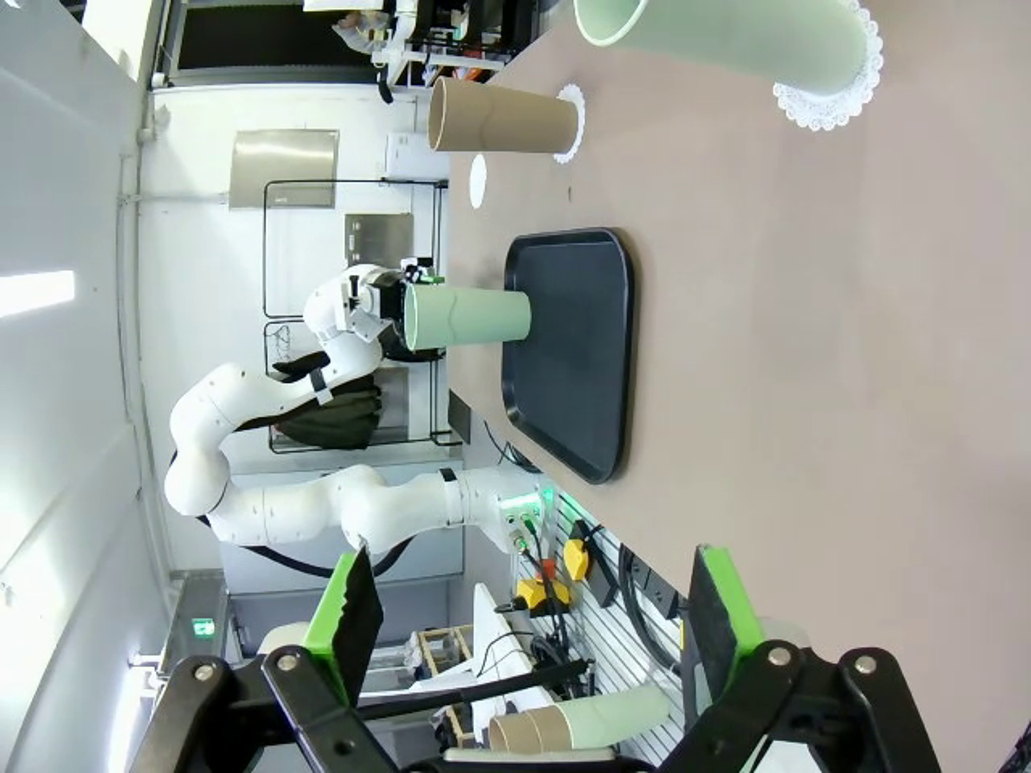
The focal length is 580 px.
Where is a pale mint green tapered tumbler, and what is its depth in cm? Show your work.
Pixel: (445, 314)
Opposite edges: (405, 318), (530, 318)
Apparent span = 530 − 405 = 125 px
True span ≈ 16.5 cm
Depth = focal length × true span / apparent span = 580 × 16.5 / 125 = 76.6 cm
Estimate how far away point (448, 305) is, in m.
0.718
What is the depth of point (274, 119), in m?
3.763
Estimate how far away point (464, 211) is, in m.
1.055
